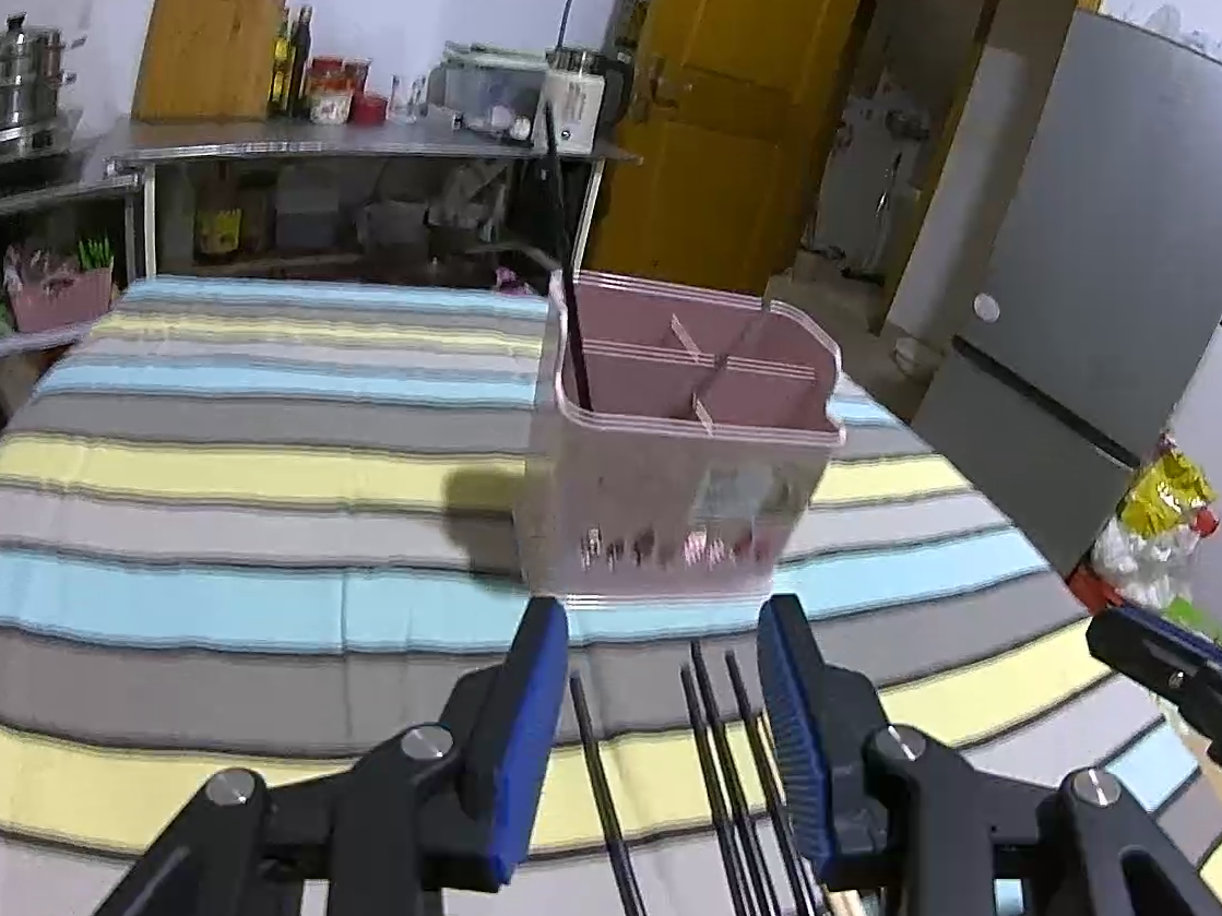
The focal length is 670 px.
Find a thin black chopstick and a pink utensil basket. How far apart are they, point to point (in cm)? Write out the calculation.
Thin black chopstick: pixel (611, 836), depth ≈ 23.4 cm
Pink utensil basket: pixel (677, 486), depth ≈ 31.5 cm
Offset in the image plane ≈ 13.9 cm
Depth offset = 31.5 - 23.4 = 8.1 cm
Straight-line distance = sqrt(offset in the image plane^2 + depth offset^2) = sqrt(13.9^2 + 8.1^2) = 16.1 cm
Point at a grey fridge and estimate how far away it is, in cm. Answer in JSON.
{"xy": [1138, 215], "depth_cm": 95.0}
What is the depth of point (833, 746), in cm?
7.7
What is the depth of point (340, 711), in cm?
24.4
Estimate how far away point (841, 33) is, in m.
1.845
